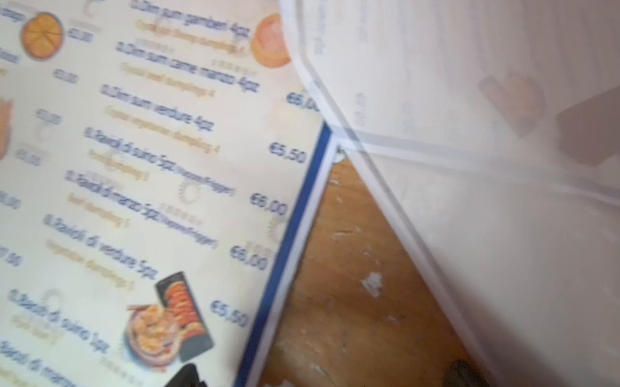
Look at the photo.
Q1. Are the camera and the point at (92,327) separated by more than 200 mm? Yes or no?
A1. No

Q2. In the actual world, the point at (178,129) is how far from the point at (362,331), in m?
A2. 0.093 m

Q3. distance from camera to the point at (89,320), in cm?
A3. 13.0 cm

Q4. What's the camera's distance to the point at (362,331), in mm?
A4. 104 mm

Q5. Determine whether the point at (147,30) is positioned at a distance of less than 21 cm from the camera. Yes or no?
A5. Yes

